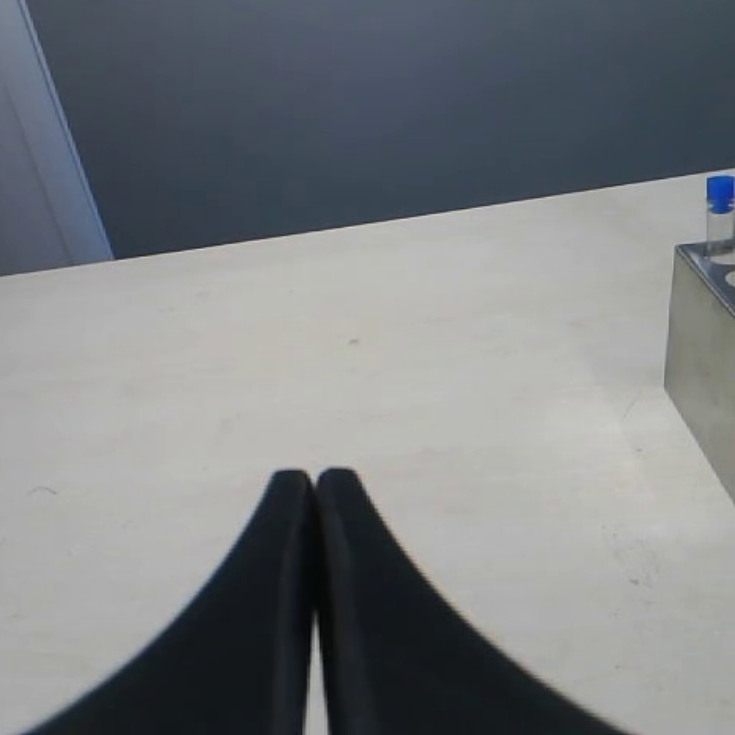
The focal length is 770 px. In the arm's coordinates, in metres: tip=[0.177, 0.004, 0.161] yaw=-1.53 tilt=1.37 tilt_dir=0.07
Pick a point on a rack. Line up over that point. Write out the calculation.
Rack: pixel (716, 375)
Going straight down, the gripper lands: below the image
Offset right in the image ≈ 0.174 m
Offset up in the image ≈ 0.213 m
Image right, in the arm's axes = (cos(yaw), sin(yaw)) = (cos(-1.53), sin(-1.53)) = (0.041, -0.999)
Image up, in the arm's axes = (-sin(yaw), cos(yaw)) = (0.999, 0.041)
Move = offset right × image right + offset up × image up = 0.174 × (0.041, -0.999) + 0.213 × (0.999, 0.041) = (0.220, -0.165) m
Target = tip + move = (0.177, 0.004) + (0.220, -0.165) = (0.397, -0.161) m
Length of the move = √(0.220² + (-0.165)²) = 0.275 m
Lined up before moving (within 0.02 m)? 0.275 ≥ 0.02, so no
